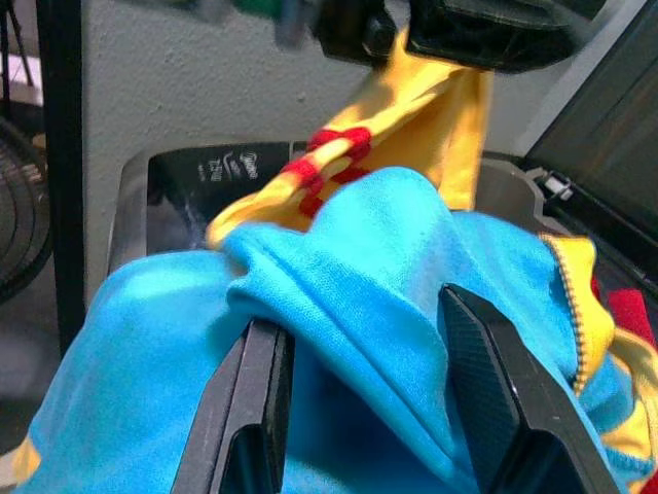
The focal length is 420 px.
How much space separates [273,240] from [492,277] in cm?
7.1

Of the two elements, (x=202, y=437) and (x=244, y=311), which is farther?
(x=244, y=311)

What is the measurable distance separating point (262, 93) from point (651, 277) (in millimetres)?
427

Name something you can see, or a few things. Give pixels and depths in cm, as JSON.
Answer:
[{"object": "blue fabric", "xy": [360, 247], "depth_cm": 10.3}]

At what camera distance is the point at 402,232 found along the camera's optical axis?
11.1cm

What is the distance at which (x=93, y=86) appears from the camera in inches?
16.69

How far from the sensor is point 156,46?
420 mm

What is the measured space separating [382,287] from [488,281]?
4.4 centimetres

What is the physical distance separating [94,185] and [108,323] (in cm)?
43.2

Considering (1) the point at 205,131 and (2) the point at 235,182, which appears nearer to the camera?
(2) the point at 235,182

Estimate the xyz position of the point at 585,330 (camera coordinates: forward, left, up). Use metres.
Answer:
(0.122, -0.076, -0.026)

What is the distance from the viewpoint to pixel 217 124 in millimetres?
488

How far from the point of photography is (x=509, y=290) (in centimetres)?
12.7

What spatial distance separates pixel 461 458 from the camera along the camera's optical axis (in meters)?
0.09

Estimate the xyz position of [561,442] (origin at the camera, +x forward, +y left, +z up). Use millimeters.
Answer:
(65, -37, -32)

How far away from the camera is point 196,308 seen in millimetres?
124

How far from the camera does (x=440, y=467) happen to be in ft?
0.28

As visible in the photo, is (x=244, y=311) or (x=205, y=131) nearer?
(x=244, y=311)
